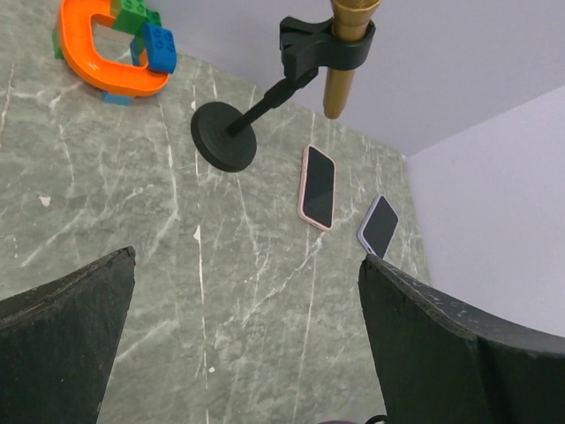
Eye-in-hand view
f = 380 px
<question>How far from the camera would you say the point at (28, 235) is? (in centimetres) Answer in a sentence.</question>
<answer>The point at (28, 235) appears at a camera distance of 34.9 cm.</answer>
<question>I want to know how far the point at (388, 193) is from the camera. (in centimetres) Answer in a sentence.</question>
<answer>The point at (388, 193) sits 86.2 cm from the camera.</answer>
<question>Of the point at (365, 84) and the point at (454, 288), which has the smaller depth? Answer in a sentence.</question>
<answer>Of the point at (365, 84) and the point at (454, 288), the one in front from the camera's view is the point at (365, 84).</answer>
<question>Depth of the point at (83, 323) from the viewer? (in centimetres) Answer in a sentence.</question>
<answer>The point at (83, 323) lies at roughly 10.3 cm from the camera.</answer>
